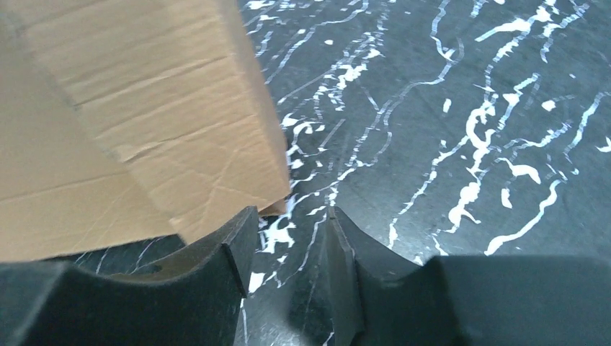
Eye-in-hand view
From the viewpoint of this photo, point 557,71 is 19.9 cm away.
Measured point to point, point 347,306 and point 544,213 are 15.2 cm apart.
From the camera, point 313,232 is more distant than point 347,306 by 11.2 cm.
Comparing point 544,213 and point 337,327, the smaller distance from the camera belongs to point 337,327.
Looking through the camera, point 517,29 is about 21.5 cm away.
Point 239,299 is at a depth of 11.5 cm.
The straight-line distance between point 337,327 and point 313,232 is 8.9 cm.
